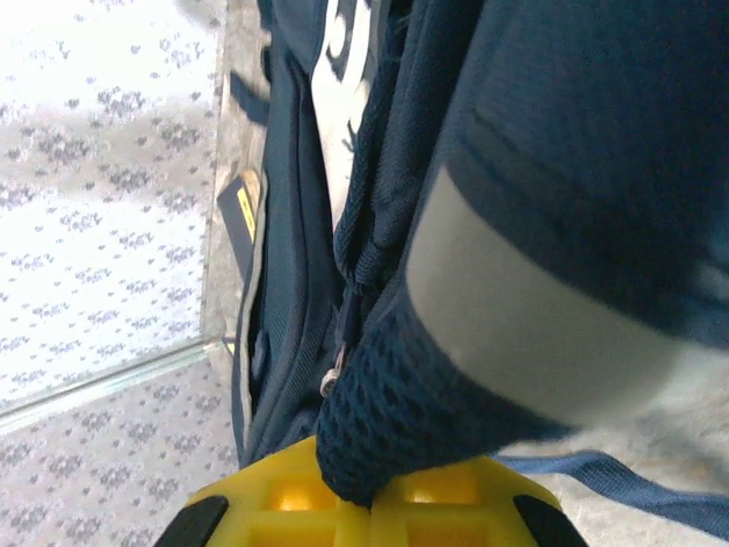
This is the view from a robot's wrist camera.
camera range to pixel (21, 47) - 41 cm.
pixel (166, 157)–pixel (339, 469) distance - 61 cm.
distance from pixel (226, 395) to pixel (416, 475) - 97 cm.
pixel (380, 475)–pixel (685, 479) distance - 22 cm.
depth to pixel (166, 157) - 59 cm.
